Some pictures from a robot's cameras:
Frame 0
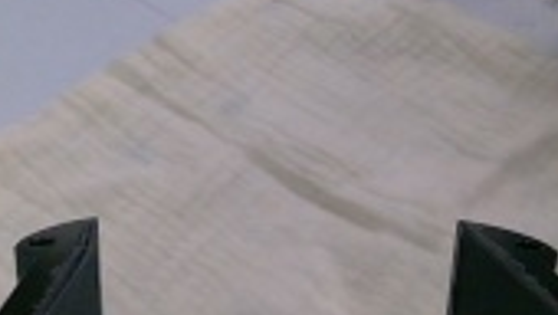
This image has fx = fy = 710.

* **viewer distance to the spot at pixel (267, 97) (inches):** 13
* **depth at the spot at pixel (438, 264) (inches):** 11
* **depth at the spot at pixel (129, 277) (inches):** 9
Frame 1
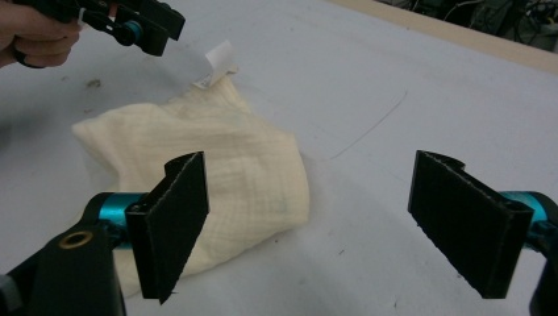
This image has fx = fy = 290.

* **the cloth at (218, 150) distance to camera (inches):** 8
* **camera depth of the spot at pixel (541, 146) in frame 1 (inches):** 9
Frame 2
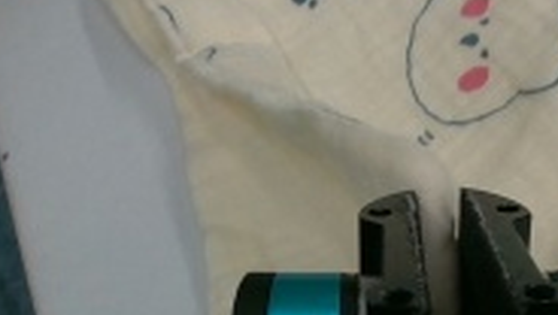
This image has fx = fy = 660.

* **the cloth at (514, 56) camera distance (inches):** 7
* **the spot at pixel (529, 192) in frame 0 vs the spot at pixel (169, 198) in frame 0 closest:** spot at pixel (169, 198) in frame 0
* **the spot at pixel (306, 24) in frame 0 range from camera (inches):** 14
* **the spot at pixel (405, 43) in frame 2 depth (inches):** 7
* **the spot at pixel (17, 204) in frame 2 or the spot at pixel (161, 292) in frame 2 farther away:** spot at pixel (17, 204) in frame 2
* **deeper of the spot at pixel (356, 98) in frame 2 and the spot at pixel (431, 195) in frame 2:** spot at pixel (356, 98) in frame 2
